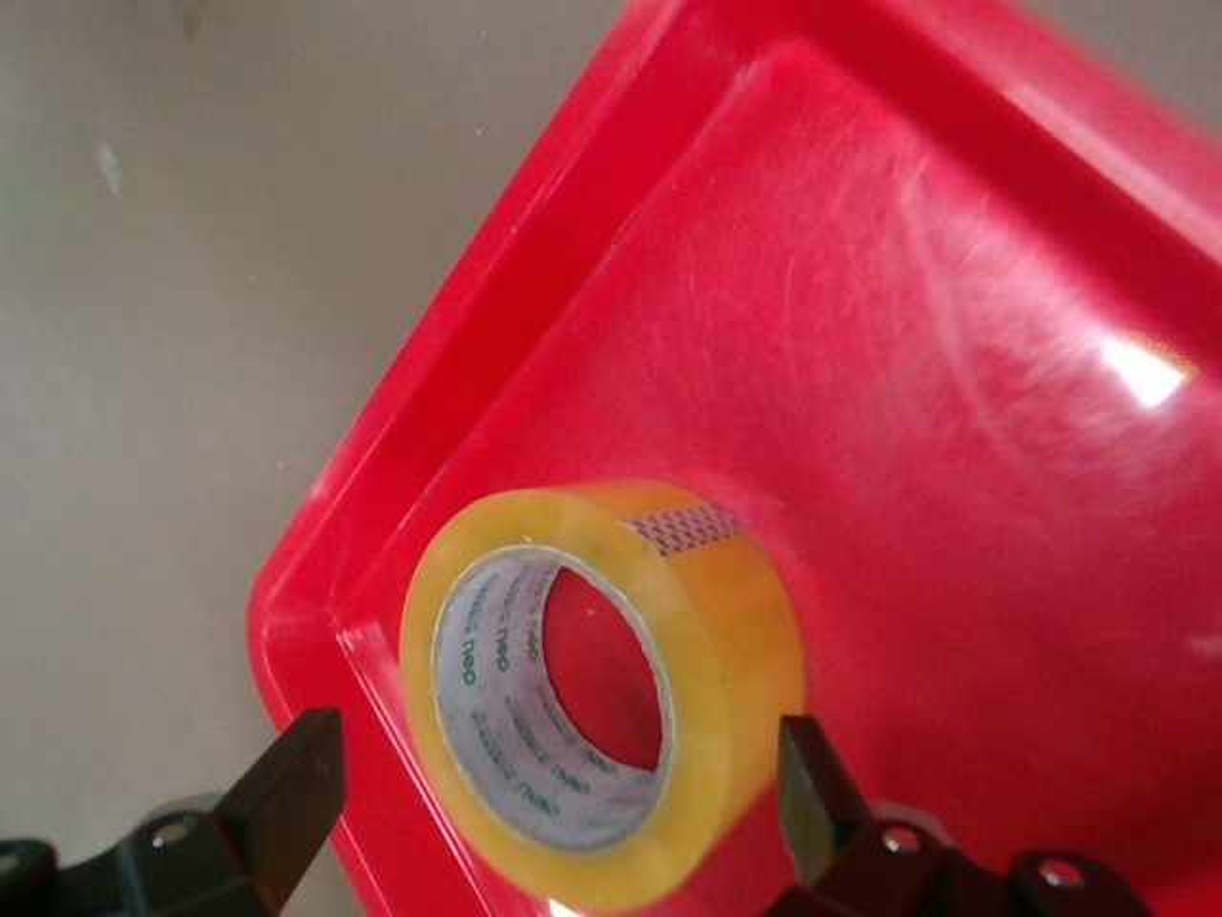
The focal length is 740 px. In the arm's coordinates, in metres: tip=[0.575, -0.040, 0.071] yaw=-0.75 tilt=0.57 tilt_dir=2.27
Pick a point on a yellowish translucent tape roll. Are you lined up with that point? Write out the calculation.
Yellowish translucent tape roll: at (592, 831)
Spot straight below the gripper: (704, 646)
Offset right in the image ≈ -0.015 m
Offset up in the image ≈ -0.043 m
Image right, in the arm's axes = (cos(yaw), sin(yaw)) = (cos(-0.75), sin(-0.75)) = (0.732, -0.682)
Image up, in the arm's axes = (-sin(yaw), cos(yaw)) = (0.682, 0.732)
Move = offset right · image right + offset up · image up = -0.015 · (0.732, -0.682) + (-0.043) · (0.682, 0.732) = (-0.040, -0.021) m
New position = tip + move = (0.575, -0.040) + (-0.040, -0.021) = (0.535, -0.061) m
Distance to move = √((-0.040)² + (-0.021)²) = 0.045 m
Lined up (within 0.02 m)? 0.045 ≥ 0.02, so no
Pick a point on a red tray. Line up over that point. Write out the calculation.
Red tray: at (860, 272)
Spot straight below the gripper: (704, 646)
Offset right in the image ≈ 0.046 m
Offset up in the image ≈ 0.107 m
Image right, in the arm's axes = (cos(yaw), sin(yaw)) = (cos(-0.75), sin(-0.75)) = (0.732, -0.682)
Image up, in the arm's axes = (-sin(yaw), cos(yaw)) = (0.682, 0.732)
Move = offset right · image right + offset up · image up = 0.046 · (0.732, -0.682) + 0.107 · (0.682, 0.732) = (0.107, 0.047) m
New position = tip + move = (0.575, -0.040) + (0.107, 0.047) = (0.682, 0.007) m
Distance to move = √(0.107² + 0.047²) = 0.117 m
Lined up already (within 0.02 m)? 0.117 ≥ 0.02, so no
